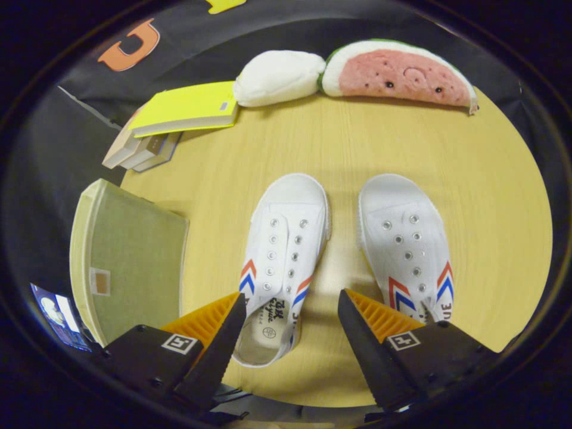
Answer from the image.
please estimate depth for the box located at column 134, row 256 197 mm.
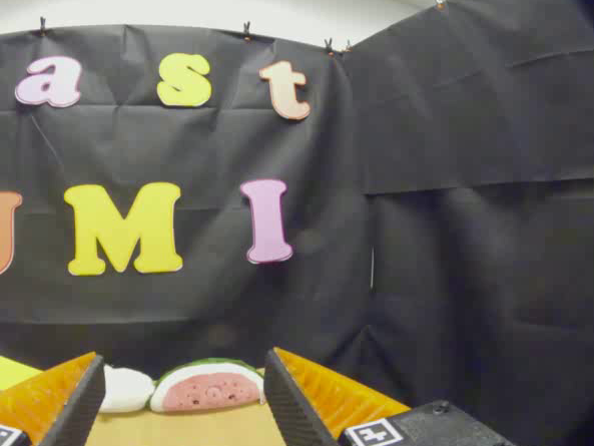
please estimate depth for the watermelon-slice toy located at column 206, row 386 644 mm.
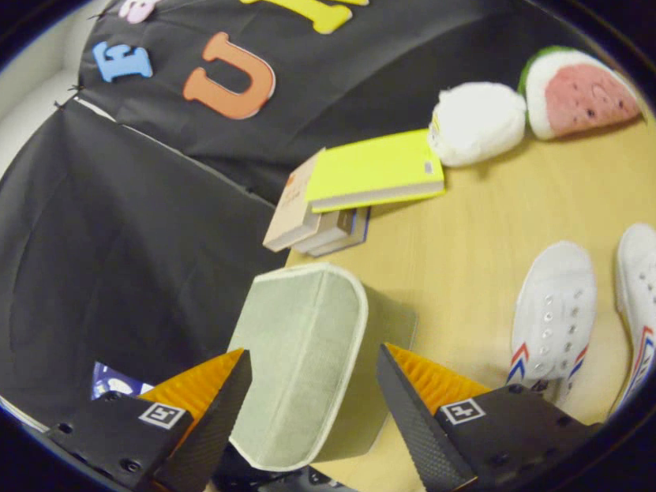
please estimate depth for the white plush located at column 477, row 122 280 mm.
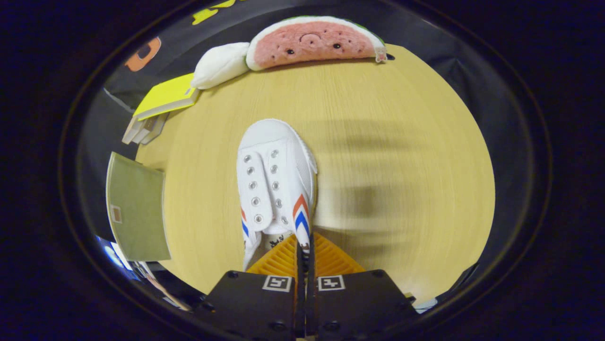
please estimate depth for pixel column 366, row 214 153 mm.
